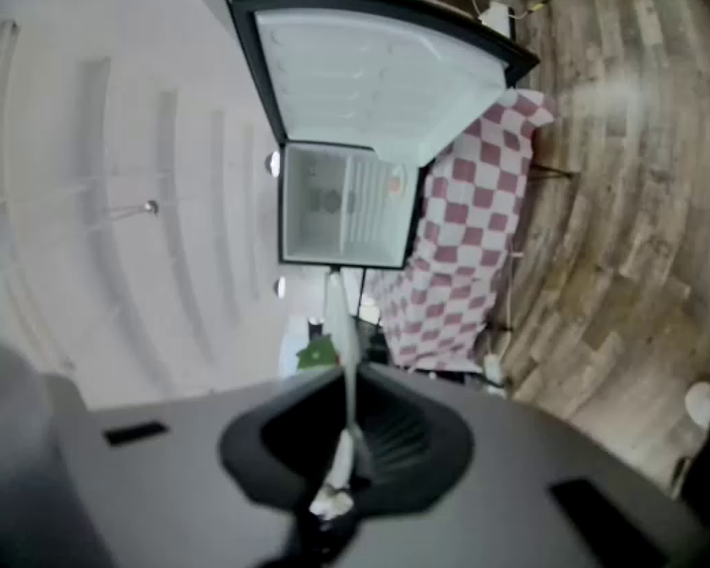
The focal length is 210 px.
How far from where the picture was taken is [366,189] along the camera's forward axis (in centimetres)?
79.0

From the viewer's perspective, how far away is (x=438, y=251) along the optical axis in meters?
0.619

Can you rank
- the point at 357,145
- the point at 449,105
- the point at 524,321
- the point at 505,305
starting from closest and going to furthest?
the point at 449,105, the point at 357,145, the point at 524,321, the point at 505,305

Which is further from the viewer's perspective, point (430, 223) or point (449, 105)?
point (430, 223)

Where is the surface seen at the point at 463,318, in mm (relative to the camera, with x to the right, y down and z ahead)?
(442, 146, 787)

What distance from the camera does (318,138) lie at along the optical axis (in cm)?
46.7

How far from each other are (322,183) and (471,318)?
82.3 cm

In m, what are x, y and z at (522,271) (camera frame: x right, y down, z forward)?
(0.945, -0.058, 0.983)

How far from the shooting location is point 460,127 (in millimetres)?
317

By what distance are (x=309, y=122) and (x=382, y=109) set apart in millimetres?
178

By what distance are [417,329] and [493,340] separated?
788mm

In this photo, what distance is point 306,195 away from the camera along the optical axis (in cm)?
77.3

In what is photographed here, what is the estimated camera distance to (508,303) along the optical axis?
3.507ft

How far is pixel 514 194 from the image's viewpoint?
21.63 inches

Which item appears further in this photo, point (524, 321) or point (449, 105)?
point (524, 321)

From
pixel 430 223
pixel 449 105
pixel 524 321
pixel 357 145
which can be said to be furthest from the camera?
pixel 524 321

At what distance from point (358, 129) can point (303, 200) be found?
1.369ft

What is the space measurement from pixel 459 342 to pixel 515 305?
51.4 cm

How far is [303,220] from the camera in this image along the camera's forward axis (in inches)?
32.24

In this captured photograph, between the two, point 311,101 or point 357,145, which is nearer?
point 311,101

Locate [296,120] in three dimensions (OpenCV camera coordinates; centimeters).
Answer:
(-13.6, -38.3, 39.0)

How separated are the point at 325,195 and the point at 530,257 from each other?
1103 mm

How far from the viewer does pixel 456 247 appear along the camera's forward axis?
620 mm
